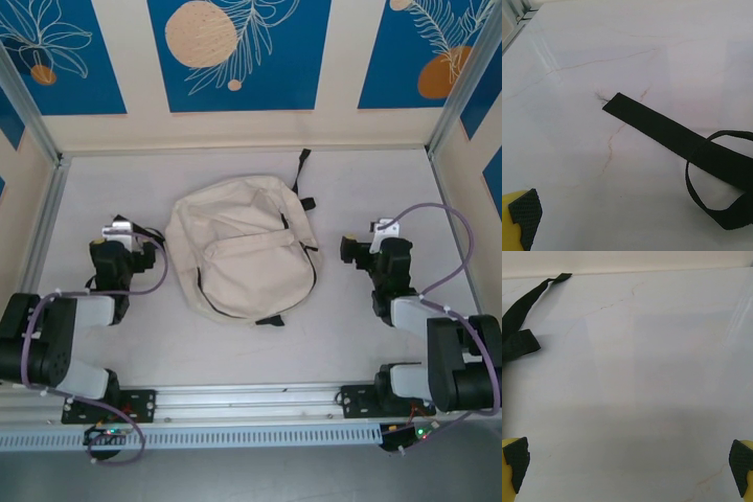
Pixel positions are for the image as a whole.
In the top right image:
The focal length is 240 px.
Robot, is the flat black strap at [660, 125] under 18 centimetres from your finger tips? Yes.
